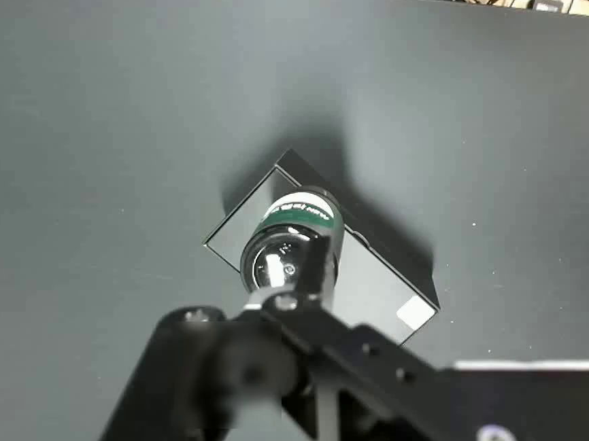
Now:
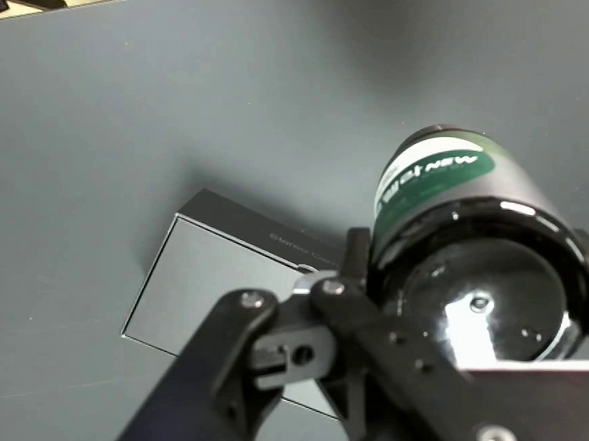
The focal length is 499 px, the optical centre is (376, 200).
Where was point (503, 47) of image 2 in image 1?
[562, 107]
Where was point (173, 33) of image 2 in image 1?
[306, 21]
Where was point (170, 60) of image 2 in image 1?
[297, 40]
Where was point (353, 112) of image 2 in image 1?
[426, 123]
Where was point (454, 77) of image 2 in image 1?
[515, 119]
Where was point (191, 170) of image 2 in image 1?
[285, 131]
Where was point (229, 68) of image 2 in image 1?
[341, 60]
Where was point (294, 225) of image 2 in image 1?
[351, 198]
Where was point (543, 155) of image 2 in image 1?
[566, 201]
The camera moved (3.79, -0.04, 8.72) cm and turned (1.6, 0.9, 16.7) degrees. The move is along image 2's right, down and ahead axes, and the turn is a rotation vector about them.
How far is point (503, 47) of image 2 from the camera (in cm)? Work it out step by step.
Match in image 1: (562, 107)
Lens distortion: small
Without the rotation = (562, 107) rotated by (-1.6, -0.9, -16.7) degrees = (520, 74)
Disparity in y = 74 - 47 = 27 px
Pixels from centre = 74 - 200 = -126 px
Depth = (focal length · move down - pixels from centre · move ahead) / disparity = (499 · (-0.04) - (-126) · 8.72) / 27 = (-19.96 - (-1098.72)) / 27 = 1078.76 / 27 = 40.0 cm
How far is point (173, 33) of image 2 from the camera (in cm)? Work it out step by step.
Match in image 1: (306, 21)
Lens distortion: small
Without the rotation = (306, 21) rotated by (-1.6, -0.9, -16.7) degrees = (253, 64)
Disparity in x = 253 - 173 = 80 px
Pixels from centre = 253 - 376 = -123 px
Depth = (focal length · move right - pixels from centre · move ahead) / disparity = (499 · 3.79 - (-123) · 8.72) / 80 = (1891.21 - (-1072.56)) / 80 = 2963.77 / 80 = 37.0 cm
